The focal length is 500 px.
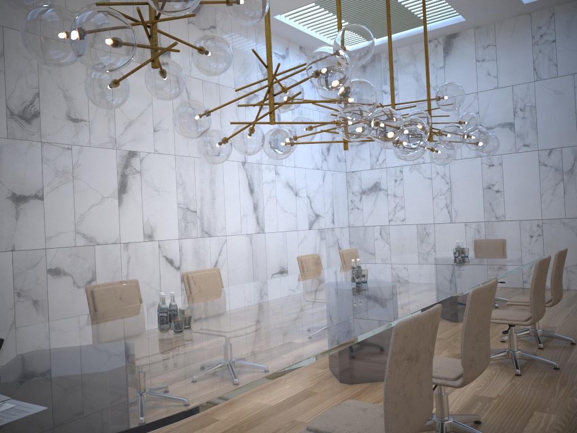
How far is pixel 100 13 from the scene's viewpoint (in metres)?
2.12

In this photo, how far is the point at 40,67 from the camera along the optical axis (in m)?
5.88

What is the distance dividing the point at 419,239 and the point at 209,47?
797 centimetres

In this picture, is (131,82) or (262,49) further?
(262,49)

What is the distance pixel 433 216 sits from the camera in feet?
33.5

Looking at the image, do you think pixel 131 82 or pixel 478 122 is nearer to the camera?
pixel 478 122

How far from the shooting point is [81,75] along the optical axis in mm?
6288

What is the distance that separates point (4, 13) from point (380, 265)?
5.19m

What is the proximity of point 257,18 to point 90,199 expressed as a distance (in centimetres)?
402

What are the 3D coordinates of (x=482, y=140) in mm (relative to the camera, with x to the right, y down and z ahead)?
(2175, -852, 5616)

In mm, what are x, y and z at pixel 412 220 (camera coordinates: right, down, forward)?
(2598, 89, 10495)

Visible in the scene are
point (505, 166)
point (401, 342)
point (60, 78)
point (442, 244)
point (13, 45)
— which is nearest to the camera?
point (401, 342)

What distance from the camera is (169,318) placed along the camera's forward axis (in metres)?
2.84

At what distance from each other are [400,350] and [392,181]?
898 cm

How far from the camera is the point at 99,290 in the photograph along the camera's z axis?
3985mm

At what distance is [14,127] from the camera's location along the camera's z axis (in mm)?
5608

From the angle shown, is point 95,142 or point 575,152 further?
point 575,152

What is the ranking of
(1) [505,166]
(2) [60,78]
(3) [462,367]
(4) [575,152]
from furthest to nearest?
(1) [505,166], (4) [575,152], (2) [60,78], (3) [462,367]

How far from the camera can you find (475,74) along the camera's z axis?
9658 millimetres

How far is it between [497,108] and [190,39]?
5.76m

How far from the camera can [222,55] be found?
334 centimetres

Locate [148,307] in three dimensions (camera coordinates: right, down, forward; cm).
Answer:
(-104, 68, 373)

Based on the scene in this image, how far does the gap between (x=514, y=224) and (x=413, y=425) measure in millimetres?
8022
